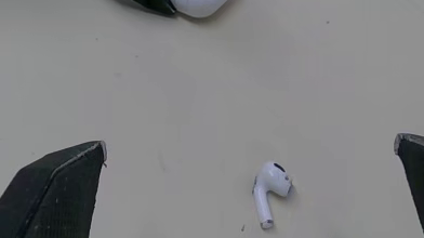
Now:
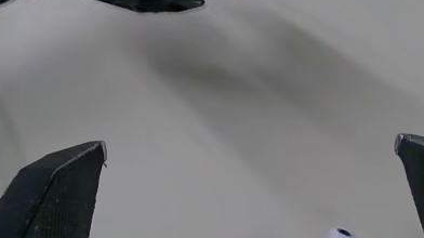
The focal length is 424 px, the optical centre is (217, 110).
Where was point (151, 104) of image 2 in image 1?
[78, 6]
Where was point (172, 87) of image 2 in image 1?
out of view
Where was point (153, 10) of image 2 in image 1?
moved
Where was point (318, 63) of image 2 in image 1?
[268, 12]
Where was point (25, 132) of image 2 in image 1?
out of view
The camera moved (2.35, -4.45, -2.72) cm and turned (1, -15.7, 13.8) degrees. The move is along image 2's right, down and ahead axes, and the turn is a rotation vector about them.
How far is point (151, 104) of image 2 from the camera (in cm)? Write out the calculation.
Same point in image 1: (78, 6)
Lens distortion: small
Corrected for the turn = (78, 6) rotated by (-1, 15.7, -13.8) degrees = (180, 40)
Disparity in y = 40 - 104 = -64 px
Pixels from centre = 40 - 110 = -70 px
Depth = (focal length * move down - pixels from centre * move ahead) / disparity = (424 * (-4.45) - (-70) * (-2.72)) / (-64) = (-1886.8 - 190.4) / (-64) = -2077.2 / (-64) = 32.5 cm
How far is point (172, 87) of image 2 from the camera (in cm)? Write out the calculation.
Same point in image 1: out of view, so can't triangulate
Depth by eye: about 32.6 cm
